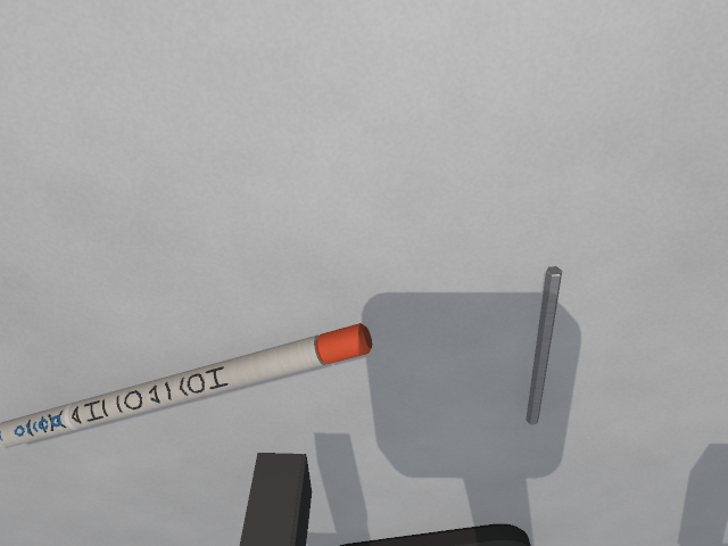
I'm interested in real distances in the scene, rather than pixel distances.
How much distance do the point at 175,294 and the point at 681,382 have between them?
0.430 feet

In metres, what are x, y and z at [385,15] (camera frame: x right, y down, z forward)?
(0.003, -0.041, 0.094)

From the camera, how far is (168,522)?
0.21 meters

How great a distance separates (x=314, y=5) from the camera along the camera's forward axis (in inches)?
3.66

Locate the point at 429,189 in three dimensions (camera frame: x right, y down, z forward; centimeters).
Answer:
(1.3, -1.7, 11.5)

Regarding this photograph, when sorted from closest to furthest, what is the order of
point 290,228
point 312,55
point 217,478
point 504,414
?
point 312,55 < point 290,228 < point 504,414 < point 217,478

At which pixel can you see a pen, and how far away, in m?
(190,385), 0.147 m

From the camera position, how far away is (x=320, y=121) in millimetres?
106

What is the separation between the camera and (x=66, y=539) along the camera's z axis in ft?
0.72

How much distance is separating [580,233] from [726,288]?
0.04m

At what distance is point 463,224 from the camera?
0.12m

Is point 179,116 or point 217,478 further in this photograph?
point 217,478

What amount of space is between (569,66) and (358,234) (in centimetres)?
5.1

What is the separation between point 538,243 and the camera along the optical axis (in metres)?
0.12

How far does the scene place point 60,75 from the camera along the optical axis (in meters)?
0.10

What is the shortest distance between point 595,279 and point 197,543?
0.18 meters

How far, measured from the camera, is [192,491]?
0.20 m

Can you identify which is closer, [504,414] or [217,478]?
[504,414]
